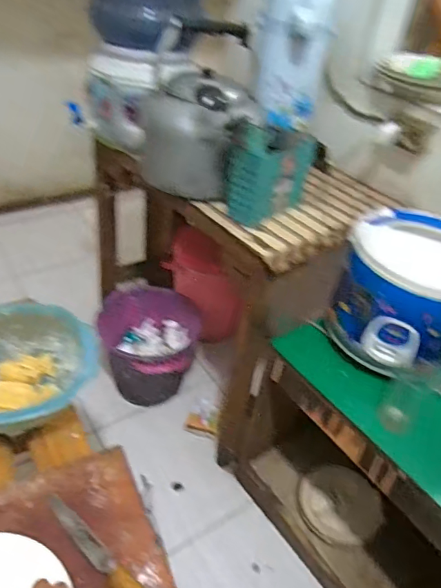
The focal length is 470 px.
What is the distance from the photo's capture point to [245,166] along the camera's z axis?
34.22 inches

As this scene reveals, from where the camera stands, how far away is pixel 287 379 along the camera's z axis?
938 mm

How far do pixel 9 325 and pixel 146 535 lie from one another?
41.6 centimetres

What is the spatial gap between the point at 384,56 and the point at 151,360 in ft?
3.080

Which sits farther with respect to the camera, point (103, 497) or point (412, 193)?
point (412, 193)

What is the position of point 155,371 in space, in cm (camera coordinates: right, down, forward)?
(-18.6, 21.9, 133.6)

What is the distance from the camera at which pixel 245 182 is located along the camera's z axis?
2.930ft

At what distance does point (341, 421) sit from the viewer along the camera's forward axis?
858mm

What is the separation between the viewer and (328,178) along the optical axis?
104.4 centimetres

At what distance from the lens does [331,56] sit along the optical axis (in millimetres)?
1046

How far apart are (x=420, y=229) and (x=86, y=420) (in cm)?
102.8

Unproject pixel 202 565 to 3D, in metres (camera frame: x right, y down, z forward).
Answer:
(-0.043, 0.634, 1.097)

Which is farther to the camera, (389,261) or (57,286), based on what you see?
(57,286)

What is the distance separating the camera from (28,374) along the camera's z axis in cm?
79.6

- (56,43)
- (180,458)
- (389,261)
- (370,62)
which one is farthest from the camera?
(56,43)

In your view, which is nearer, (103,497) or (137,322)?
(103,497)

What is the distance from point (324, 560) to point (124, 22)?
1.248m

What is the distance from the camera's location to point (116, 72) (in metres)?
1.042

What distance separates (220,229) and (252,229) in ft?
0.205

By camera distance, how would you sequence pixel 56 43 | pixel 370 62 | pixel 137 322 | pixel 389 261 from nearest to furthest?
pixel 389 261
pixel 370 62
pixel 137 322
pixel 56 43

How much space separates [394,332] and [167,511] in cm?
73.3

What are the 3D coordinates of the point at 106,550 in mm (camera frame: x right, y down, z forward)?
(-147, 330, 606)

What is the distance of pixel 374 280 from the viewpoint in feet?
2.709
